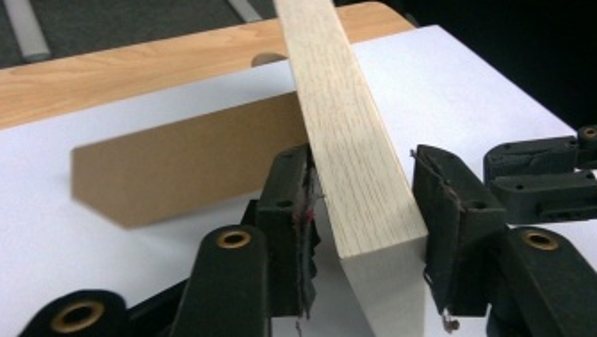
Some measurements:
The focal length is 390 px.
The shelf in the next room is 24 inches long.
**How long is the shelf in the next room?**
24 inches

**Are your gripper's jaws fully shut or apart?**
The jaws are apart, with the bar between them.

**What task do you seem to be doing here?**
I seem to be grasping or releasing a long bar with a pale wood-grain surface.

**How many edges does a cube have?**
A cube has 12 edges.

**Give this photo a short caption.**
Gripper jaws around a wooden bar

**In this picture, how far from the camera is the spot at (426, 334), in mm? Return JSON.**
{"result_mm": 255}

